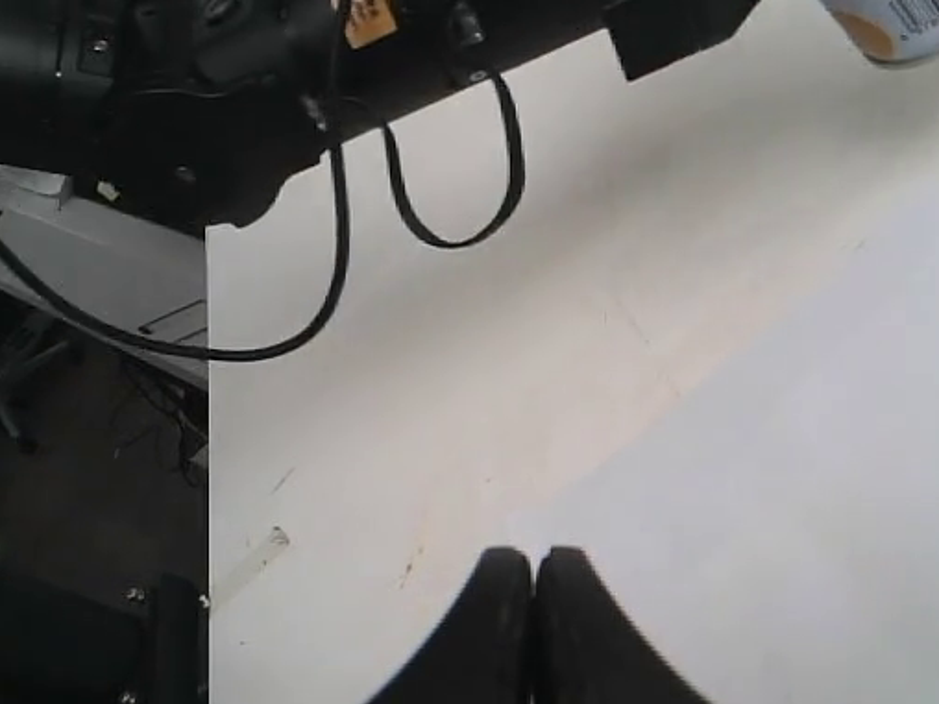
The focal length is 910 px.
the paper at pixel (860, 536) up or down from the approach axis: down
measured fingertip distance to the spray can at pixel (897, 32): 27.0 cm
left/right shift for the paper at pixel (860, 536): 10.6 cm right
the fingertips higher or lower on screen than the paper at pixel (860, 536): lower
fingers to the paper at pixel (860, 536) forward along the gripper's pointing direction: 15.1 cm
